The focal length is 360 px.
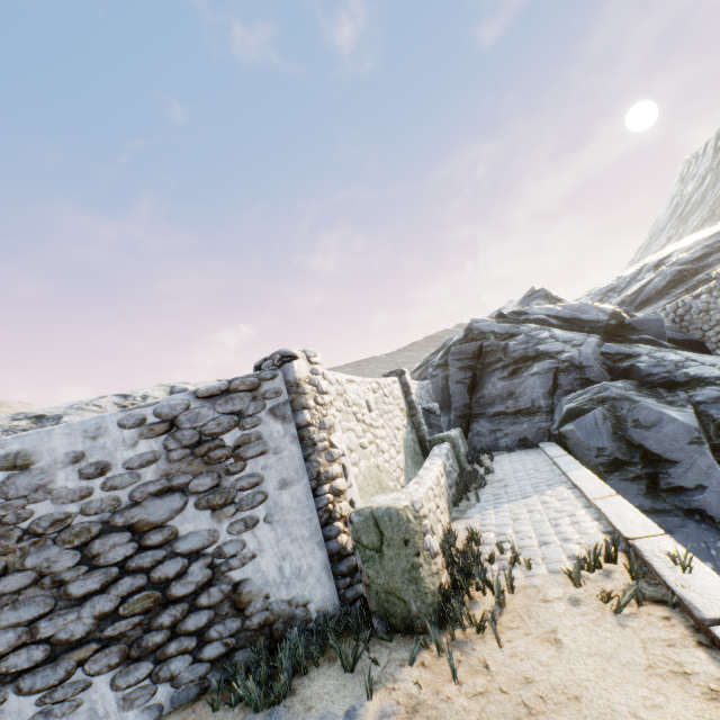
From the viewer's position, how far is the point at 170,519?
377cm

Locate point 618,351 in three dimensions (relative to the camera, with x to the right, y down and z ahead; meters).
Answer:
(7.54, -0.25, 10.51)

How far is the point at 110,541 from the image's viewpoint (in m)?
3.60

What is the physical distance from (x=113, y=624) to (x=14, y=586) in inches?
37.5

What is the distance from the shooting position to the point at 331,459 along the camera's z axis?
4.38 meters

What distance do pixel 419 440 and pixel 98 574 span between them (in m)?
7.52

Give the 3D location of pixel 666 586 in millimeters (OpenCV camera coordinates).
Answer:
(2581, 1909, 3031)

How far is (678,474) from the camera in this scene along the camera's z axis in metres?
7.82

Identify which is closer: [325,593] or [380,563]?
[380,563]

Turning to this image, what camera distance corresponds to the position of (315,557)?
4.02m

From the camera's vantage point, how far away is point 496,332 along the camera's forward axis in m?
13.0

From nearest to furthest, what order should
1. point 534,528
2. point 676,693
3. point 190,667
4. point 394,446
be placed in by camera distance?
point 676,693 < point 190,667 < point 534,528 < point 394,446

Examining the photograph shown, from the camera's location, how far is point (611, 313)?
12055 millimetres

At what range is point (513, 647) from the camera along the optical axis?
2938 mm

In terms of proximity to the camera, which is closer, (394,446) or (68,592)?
(68,592)

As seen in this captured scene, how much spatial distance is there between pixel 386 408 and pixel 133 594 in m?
5.40

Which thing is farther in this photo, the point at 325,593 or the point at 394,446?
the point at 394,446

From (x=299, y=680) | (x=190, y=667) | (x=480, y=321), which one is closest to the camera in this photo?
(x=299, y=680)

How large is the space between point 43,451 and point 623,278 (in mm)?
25735

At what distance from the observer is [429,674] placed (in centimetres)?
291

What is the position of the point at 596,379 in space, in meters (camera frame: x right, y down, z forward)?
(6.52, 0.54, 9.91)

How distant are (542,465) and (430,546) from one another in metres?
5.61

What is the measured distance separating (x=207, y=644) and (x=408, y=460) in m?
5.43
